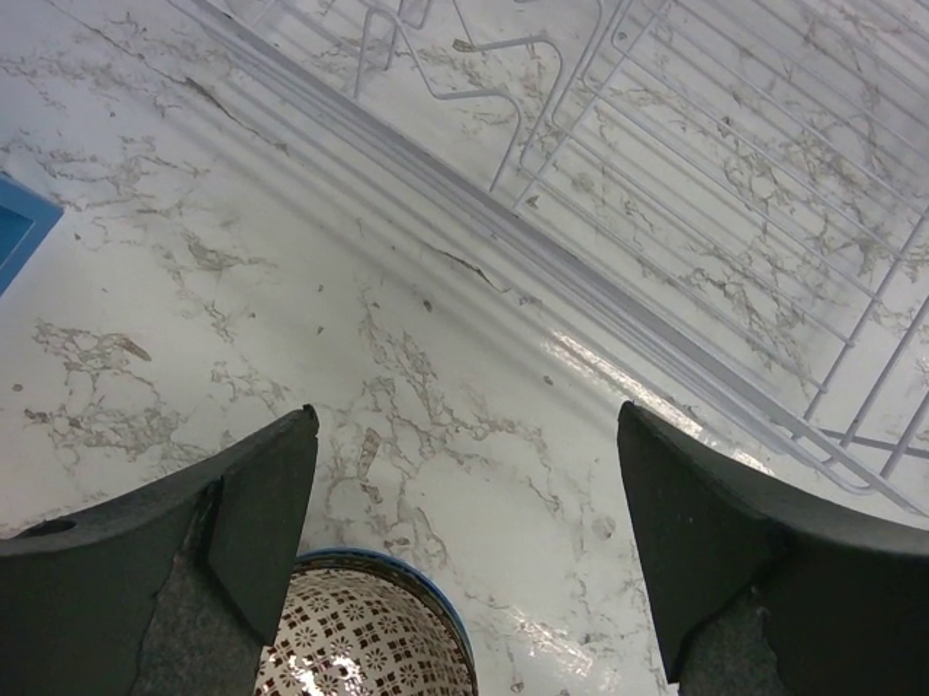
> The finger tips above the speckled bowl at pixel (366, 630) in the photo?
Yes.
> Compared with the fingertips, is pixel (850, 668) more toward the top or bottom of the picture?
Pixel (850, 668) is closer to the bottom edge than the fingertips.
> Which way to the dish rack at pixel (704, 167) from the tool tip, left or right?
Looks like right.
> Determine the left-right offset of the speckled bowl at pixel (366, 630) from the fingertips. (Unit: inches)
My estimate is 1.9 in left.
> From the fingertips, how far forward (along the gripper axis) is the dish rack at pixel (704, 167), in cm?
Roughly 21.5 cm.
